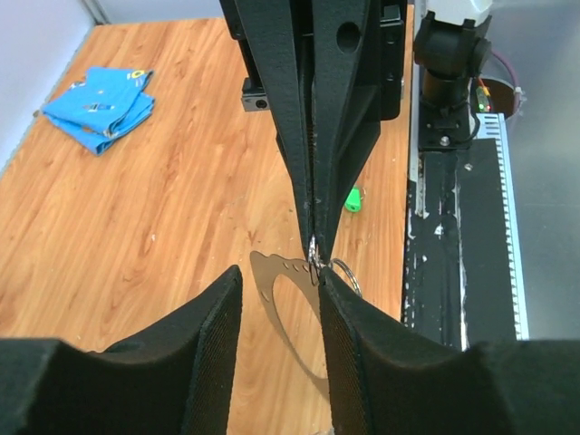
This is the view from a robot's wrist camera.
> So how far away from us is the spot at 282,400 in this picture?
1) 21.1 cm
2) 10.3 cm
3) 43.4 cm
3
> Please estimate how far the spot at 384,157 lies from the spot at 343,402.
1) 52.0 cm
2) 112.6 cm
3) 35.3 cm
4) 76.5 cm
1
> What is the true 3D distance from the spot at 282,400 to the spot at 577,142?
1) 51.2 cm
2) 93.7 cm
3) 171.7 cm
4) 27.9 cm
1
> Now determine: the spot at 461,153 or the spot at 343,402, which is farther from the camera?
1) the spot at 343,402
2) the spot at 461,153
2
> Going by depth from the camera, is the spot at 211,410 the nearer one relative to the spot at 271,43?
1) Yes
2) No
1
